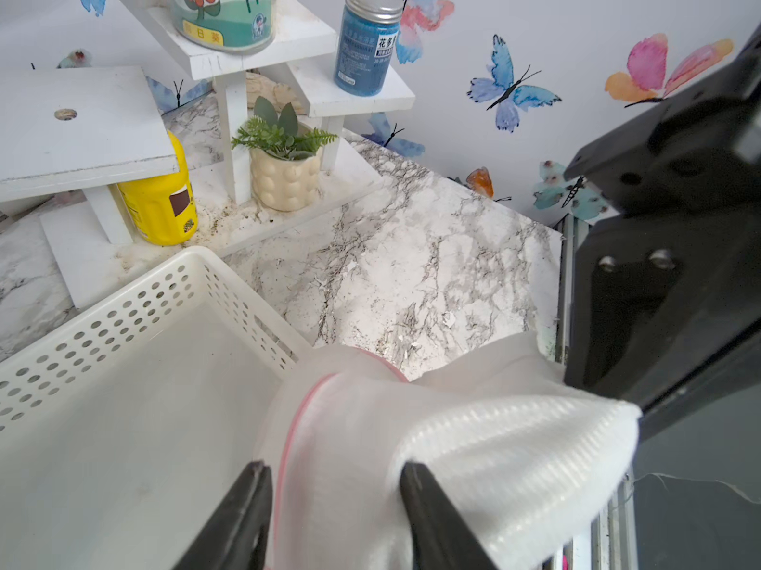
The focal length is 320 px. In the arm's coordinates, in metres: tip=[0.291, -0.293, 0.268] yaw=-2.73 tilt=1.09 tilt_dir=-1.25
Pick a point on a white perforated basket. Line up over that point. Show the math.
White perforated basket: pixel (148, 300)
Where the gripper would land: (288, 519)
Gap right in the image ≈ -0.156 m
Gap up in the image ≈ 0.168 m
Image right, in the arm's axes = (cos(yaw), sin(yaw)) = (cos(-2.73), sin(-2.73)) = (-0.916, -0.400)
Image up, in the arm's axes = (-sin(yaw), cos(yaw)) = (0.400, -0.916)
Move = gap right × image right + gap up × image up = -0.156 × (-0.916, -0.400) + 0.168 × (0.400, -0.916) = (0.210, -0.091) m
New position = tip + move = (0.291, -0.293) + (0.210, -0.091) = (0.501, -0.384) m
Length of the move = √(0.210² + (-0.091)²) = 0.229 m
Lined up to begin with (within 0.02 m)? 0.229 ≥ 0.02, so no
